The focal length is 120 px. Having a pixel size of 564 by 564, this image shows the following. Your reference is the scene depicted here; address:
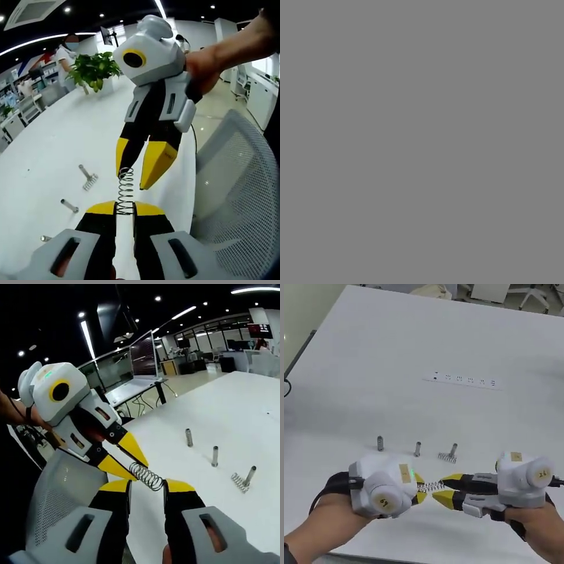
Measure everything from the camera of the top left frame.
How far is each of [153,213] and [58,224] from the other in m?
0.281

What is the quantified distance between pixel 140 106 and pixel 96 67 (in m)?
0.637

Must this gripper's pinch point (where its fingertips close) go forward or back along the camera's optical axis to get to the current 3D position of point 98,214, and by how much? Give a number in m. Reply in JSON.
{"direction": "back", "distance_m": 0.039}

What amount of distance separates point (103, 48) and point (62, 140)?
5789 mm

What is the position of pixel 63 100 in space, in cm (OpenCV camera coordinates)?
(-73.4, -40.3, 98.8)

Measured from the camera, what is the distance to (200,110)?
81.75 inches

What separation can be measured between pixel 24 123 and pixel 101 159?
289.8 cm

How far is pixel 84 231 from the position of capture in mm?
51

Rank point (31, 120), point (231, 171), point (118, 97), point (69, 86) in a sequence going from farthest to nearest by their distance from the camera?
point (31, 120)
point (69, 86)
point (118, 97)
point (231, 171)

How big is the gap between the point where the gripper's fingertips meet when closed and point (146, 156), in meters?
0.051

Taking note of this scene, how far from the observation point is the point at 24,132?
0.653 meters

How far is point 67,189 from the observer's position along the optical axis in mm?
278

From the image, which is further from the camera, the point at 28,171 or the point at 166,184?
the point at 28,171

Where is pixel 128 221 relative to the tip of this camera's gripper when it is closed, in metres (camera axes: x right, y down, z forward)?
(-0.012, 0.101, 0.099)

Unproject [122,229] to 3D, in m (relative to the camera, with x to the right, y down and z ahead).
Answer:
(-0.031, 0.179, 0.198)

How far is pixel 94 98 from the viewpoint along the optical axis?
788mm

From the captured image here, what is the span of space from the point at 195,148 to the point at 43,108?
10.668 ft

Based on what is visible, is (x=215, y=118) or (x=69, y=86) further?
(x=215, y=118)

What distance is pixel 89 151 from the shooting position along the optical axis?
38.3 cm

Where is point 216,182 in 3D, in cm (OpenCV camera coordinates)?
(18.5, 9.7, 24.2)

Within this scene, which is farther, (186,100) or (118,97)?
(118,97)

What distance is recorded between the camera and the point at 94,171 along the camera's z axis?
0.319 m

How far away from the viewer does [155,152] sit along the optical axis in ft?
0.362

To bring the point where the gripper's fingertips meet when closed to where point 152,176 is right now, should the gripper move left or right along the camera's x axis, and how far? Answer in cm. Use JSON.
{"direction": "right", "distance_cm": 2.1}

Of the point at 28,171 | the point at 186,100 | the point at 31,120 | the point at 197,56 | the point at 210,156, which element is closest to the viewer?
the point at 186,100

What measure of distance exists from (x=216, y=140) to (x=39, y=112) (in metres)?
3.282

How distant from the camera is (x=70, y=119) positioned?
604 mm
